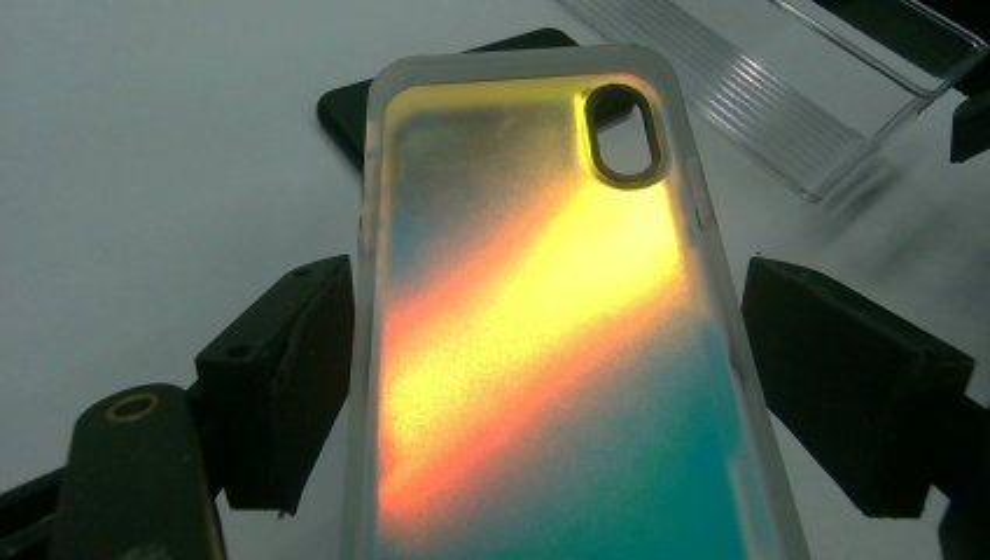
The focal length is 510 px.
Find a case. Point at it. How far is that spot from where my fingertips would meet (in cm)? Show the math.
Where the fingertips would meet: pixel (540, 289), depth ≈ 11.2 cm
Case: pixel (549, 327), depth ≈ 8.6 cm
Ahead = object depth - fingertip depth = 8.6 - 11.2 = -2.6 cm
Right of the fingertips ≈ -0.1 cm
Down from the fingertips ≈ 0.6 cm
Straight-line distance = √(ahead² + right² + down²) = √((-2.6)² + (-0.1)² + 0.6²) = 2.7 cm
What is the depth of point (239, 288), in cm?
18.5
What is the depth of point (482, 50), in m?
0.289
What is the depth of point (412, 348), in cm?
8.5
